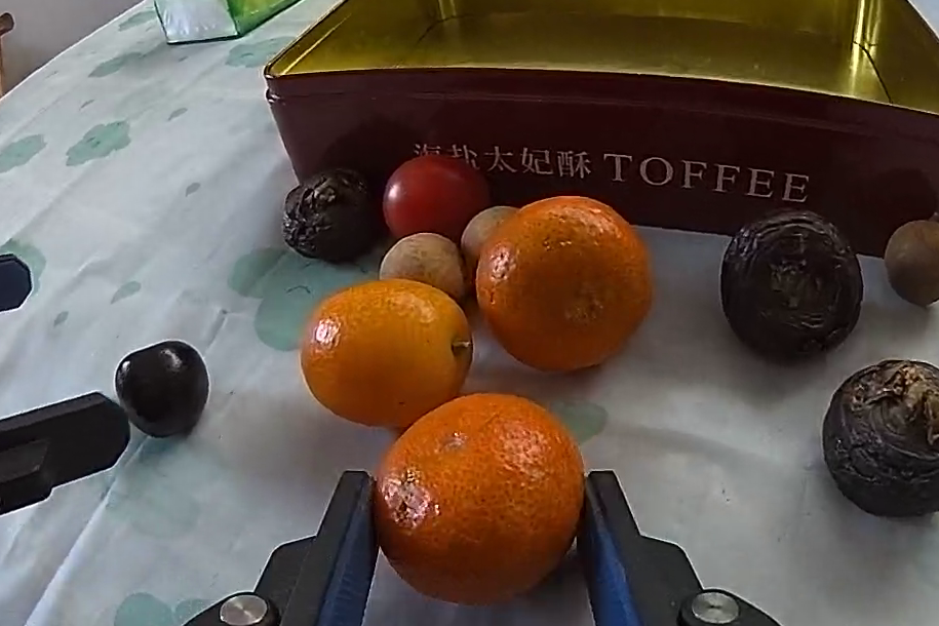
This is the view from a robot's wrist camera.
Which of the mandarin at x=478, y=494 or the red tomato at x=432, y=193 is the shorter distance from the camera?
The mandarin.
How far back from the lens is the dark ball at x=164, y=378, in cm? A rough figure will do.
Approximately 15 cm.
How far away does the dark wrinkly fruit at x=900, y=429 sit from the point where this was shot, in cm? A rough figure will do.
Approximately 11 cm.
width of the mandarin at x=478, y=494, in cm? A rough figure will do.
Approximately 4 cm.
